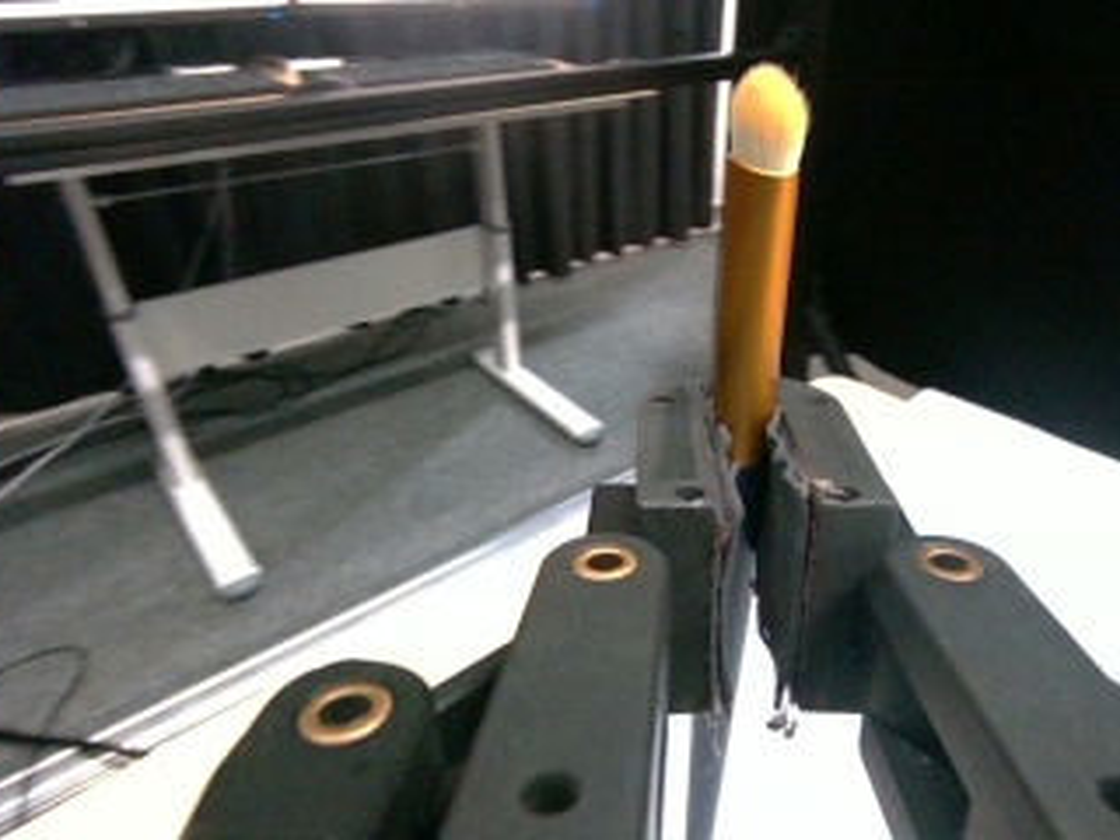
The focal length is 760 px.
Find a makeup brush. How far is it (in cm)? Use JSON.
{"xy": [768, 113], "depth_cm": 7.6}
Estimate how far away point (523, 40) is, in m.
2.01
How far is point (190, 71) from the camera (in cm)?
115.7
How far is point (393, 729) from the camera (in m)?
0.06
